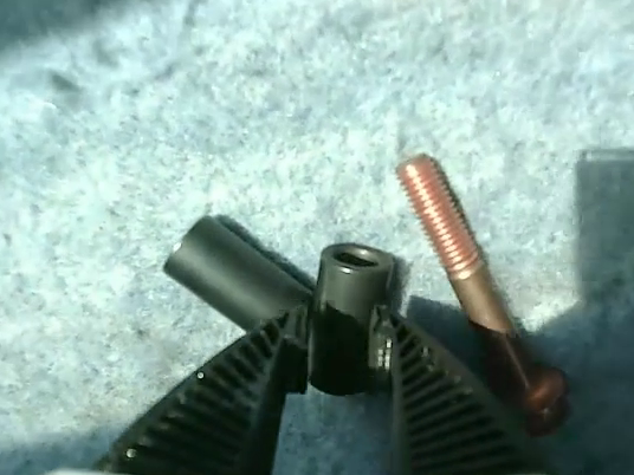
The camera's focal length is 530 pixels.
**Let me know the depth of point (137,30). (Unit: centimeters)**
12.9

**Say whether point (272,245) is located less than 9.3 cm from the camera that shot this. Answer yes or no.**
No.

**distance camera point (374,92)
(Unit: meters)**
0.125

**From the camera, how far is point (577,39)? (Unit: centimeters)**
11.3

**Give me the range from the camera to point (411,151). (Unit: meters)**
0.128

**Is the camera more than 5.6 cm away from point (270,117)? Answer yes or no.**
Yes.

